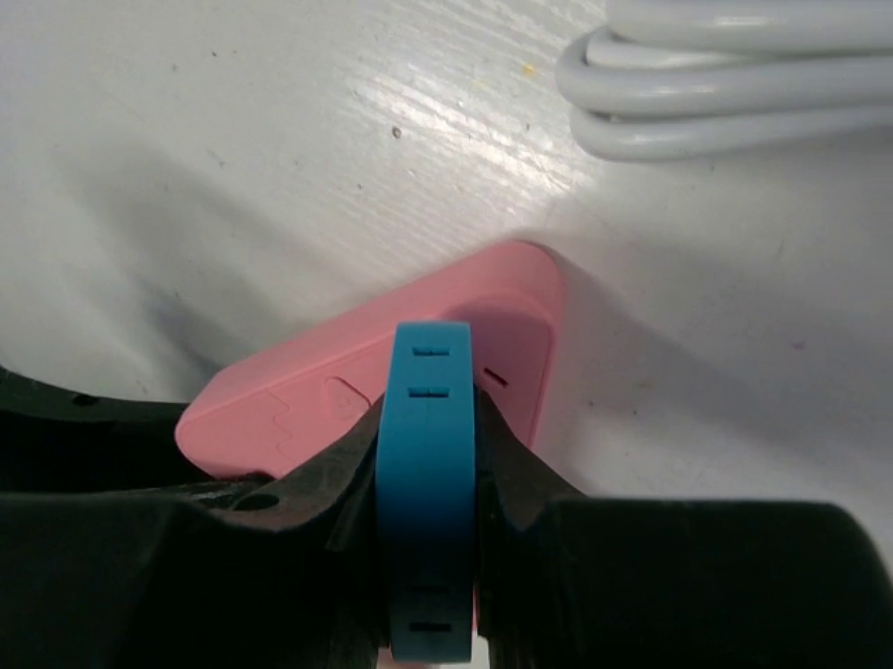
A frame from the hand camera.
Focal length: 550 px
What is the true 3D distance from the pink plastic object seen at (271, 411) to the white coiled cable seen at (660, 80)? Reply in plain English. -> Around 14 cm, point to point.
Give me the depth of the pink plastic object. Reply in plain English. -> That's 17 cm.
